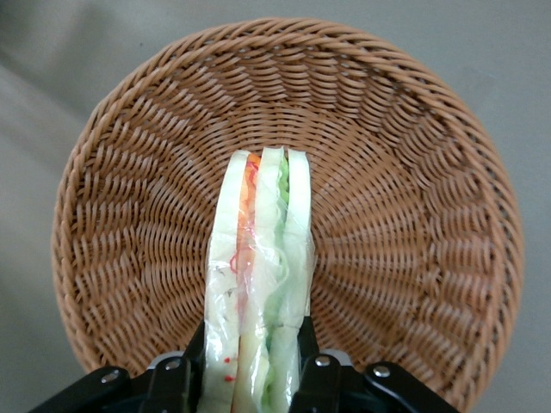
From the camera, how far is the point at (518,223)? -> about 18.5 cm
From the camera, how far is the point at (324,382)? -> about 10.2 cm
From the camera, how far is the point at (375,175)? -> about 23.5 cm
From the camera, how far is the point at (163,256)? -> about 25.7 cm
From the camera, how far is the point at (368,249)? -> about 23.9 cm
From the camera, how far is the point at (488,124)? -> about 23.9 cm
